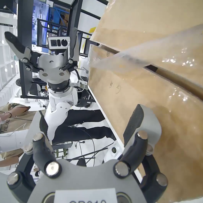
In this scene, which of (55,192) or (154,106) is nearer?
(55,192)

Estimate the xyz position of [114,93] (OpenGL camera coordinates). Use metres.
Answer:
(0.023, 0.012, -0.175)

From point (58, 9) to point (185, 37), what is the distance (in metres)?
3.650

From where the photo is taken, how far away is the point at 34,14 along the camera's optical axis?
2.228 m

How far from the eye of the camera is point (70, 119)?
883 mm

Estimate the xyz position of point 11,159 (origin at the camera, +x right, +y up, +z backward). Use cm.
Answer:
(-64.4, -41.6, -56.4)

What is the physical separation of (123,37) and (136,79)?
67mm

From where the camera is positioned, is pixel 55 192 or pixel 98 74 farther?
pixel 98 74

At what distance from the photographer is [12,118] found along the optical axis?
69.3 cm

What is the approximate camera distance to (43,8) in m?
2.219

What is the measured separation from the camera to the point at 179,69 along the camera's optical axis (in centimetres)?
7.5

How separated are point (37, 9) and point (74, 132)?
11.453ft

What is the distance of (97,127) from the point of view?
1055 mm

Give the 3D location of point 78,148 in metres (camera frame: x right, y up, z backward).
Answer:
(-0.536, -1.088, -2.021)

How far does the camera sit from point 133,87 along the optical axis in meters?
0.135

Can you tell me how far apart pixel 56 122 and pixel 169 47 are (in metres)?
0.377

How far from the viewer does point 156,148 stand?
0.105m

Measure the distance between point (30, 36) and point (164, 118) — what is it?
985 millimetres

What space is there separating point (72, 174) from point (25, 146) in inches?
1.88

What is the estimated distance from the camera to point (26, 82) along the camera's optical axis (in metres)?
0.656

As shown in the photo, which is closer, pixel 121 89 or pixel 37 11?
pixel 121 89

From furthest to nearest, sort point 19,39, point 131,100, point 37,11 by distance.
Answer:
1. point 37,11
2. point 19,39
3. point 131,100

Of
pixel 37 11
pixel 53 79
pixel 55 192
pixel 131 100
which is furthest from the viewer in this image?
pixel 37 11
